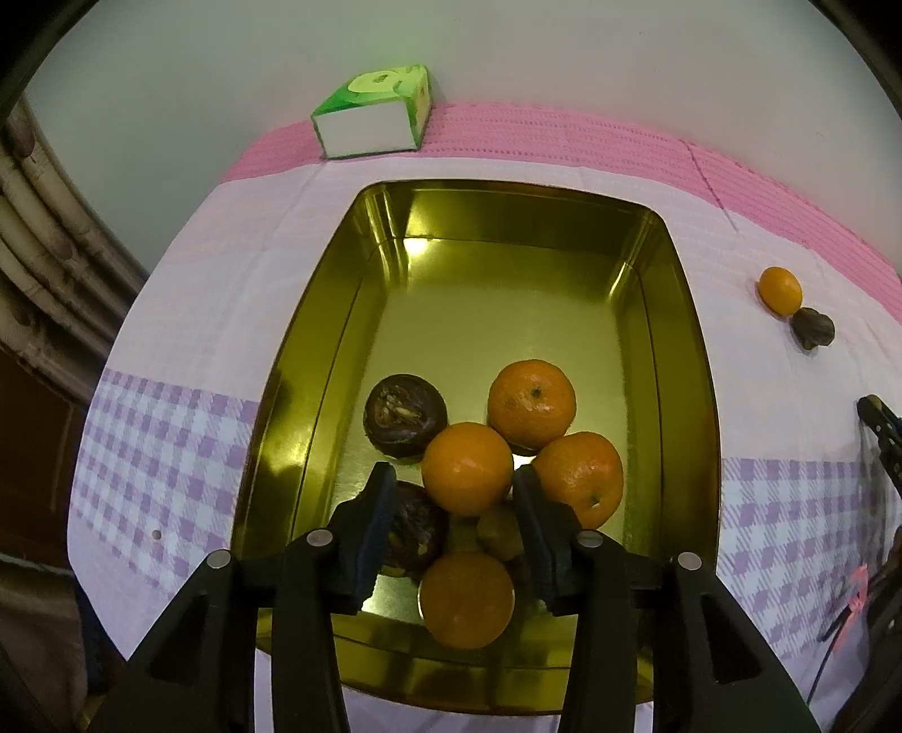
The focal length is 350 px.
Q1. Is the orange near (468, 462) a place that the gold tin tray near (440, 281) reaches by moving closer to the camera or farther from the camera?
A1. Closer

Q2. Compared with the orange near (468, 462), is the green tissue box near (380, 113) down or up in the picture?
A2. Up

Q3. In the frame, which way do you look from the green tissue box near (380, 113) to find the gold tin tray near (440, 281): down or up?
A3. Down

